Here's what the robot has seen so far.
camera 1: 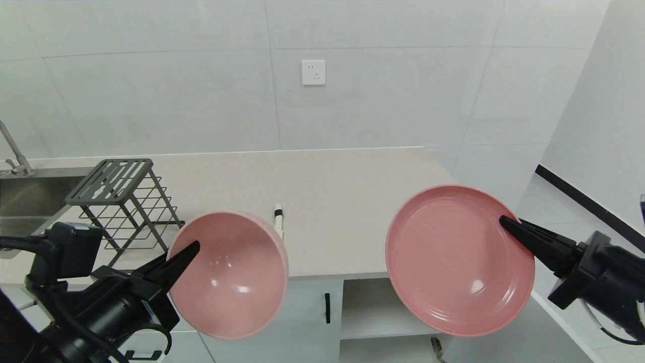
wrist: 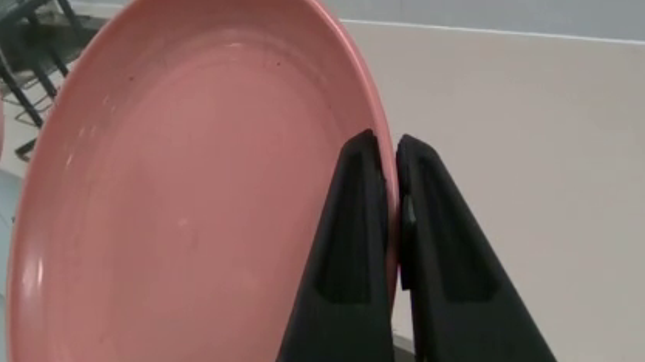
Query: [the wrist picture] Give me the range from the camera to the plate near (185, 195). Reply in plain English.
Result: Maybe 17 centimeters.
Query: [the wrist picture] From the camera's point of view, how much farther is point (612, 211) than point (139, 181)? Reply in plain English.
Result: Looks like 26 centimeters.
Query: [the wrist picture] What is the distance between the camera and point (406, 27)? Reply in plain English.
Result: Roughly 85 centimeters.
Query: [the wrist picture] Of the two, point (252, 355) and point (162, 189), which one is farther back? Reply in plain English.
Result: point (162, 189)
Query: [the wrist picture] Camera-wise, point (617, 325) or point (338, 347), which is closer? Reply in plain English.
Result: I'd say point (338, 347).
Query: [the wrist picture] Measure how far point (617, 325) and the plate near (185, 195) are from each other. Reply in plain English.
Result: The distance is about 33 centimeters.
